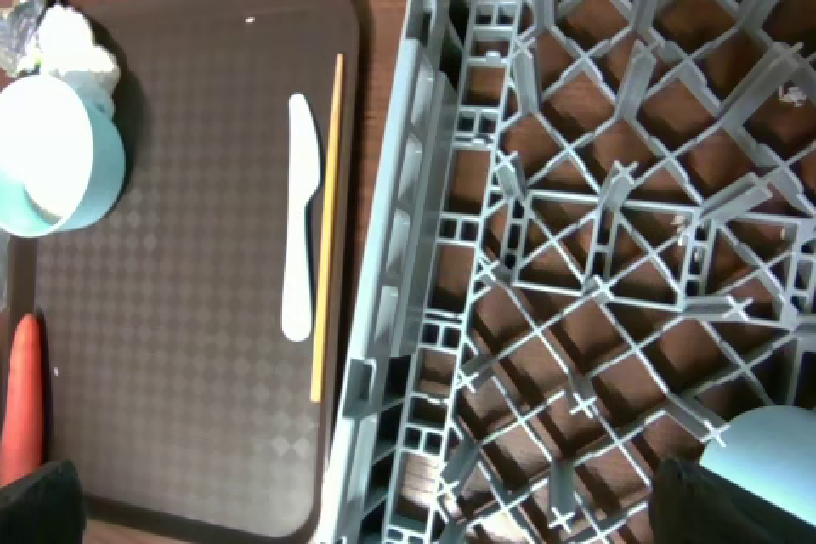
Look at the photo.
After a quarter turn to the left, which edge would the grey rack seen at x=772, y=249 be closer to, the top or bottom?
top
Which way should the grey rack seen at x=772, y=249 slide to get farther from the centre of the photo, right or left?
right
